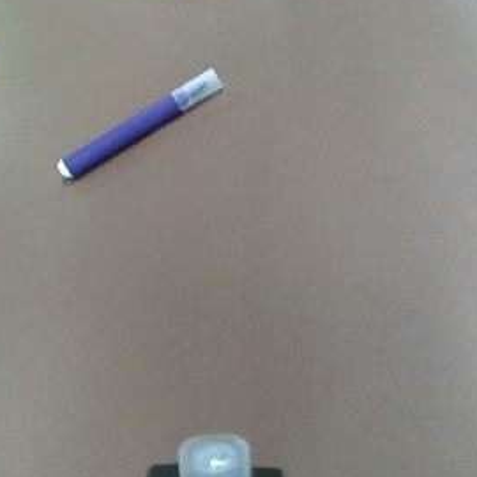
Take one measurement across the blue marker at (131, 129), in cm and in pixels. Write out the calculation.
Real size ≈ 13.2 cm
Edge pixels: (60, 174), (218, 76)
Size in pixels = √((218 - 60)² + (174 - 76)²) = 186 px
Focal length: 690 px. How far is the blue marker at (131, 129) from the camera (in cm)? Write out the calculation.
Distance from the camera = focal length · real size / size in pixels = 690 · 13.2 / 186 = 49.0 cm
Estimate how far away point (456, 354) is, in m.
0.324
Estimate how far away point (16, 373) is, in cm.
40.9
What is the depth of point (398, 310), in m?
0.348
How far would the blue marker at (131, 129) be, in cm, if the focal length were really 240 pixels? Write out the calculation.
Distance from the camera = focal length · real size / size in pixels = 240 · 13.2 / 186 = 17.0 cm
